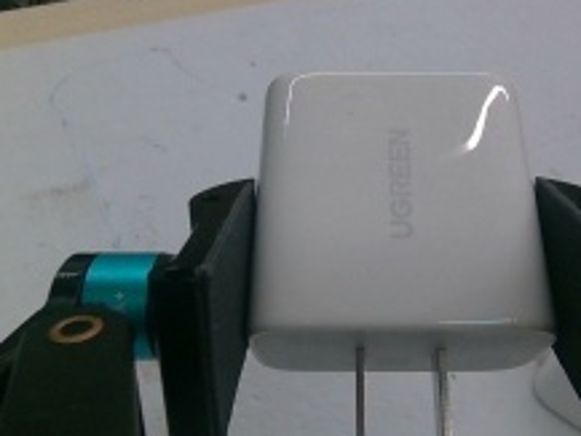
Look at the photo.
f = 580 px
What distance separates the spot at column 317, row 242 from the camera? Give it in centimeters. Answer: ~9.4 centimetres
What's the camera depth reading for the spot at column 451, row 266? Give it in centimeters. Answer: ~9.0 centimetres
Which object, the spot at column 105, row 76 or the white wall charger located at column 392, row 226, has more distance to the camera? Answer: The spot at column 105, row 76
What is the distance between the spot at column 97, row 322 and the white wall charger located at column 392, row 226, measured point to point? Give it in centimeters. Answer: ~4.7 centimetres
